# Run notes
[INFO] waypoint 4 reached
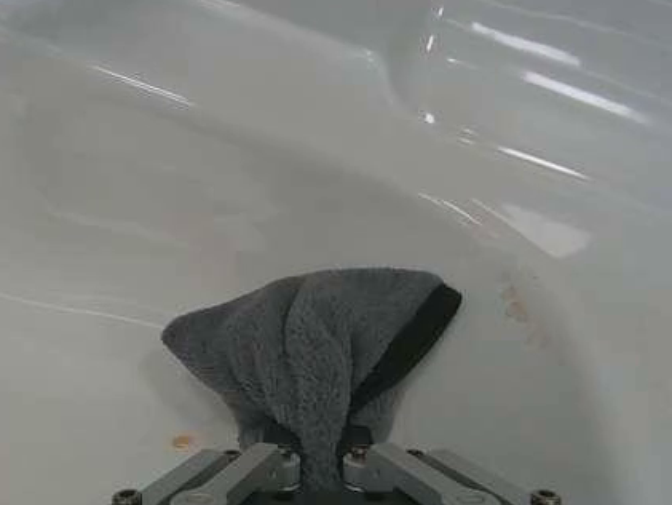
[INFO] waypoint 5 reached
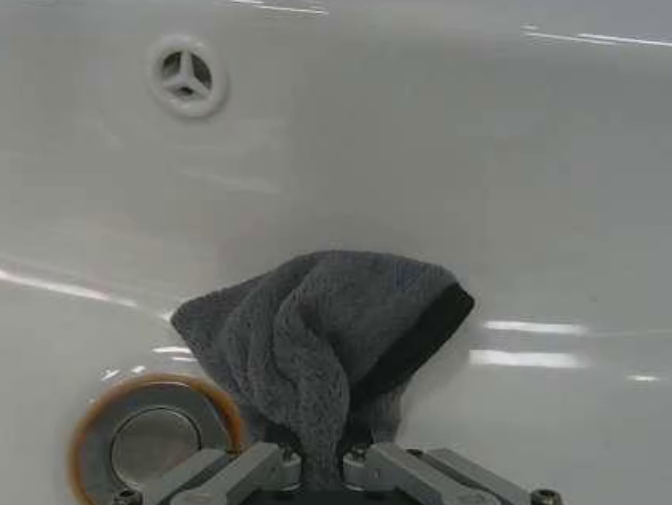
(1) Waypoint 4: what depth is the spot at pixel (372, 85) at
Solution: I'd say 0.288 m.
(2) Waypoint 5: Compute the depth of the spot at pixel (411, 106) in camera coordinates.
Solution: Depth: 0.219 m.
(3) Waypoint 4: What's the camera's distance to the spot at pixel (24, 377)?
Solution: It's 0.254 m away.
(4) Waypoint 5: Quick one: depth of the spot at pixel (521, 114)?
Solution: Approximately 0.215 m.
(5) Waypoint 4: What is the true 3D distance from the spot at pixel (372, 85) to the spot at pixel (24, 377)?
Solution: Estimated: 0.201 m.
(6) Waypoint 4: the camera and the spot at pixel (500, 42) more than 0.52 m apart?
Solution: No.
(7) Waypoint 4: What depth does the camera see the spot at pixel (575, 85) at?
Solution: That's 0.300 m.
